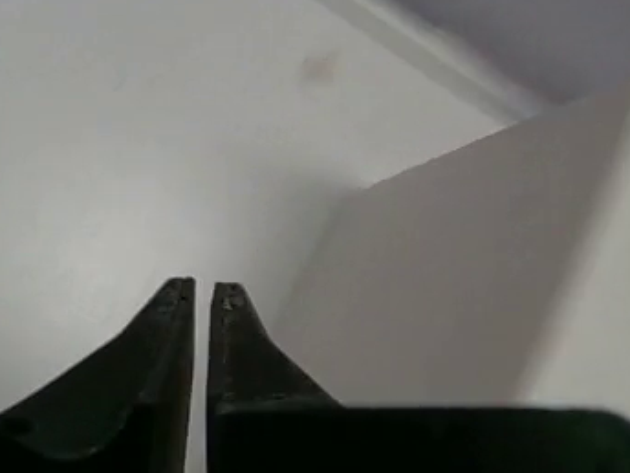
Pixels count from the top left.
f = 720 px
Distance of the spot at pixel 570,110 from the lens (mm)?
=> Roughly 314 mm.
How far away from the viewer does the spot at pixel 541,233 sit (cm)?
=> Roughly 27.6 cm.
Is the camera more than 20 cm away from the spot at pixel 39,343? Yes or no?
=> Yes.
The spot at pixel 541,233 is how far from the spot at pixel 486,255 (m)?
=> Roughly 0.033 m.
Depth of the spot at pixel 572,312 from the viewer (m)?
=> Roughly 0.256 m.
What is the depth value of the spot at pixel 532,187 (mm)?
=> Roughly 303 mm.
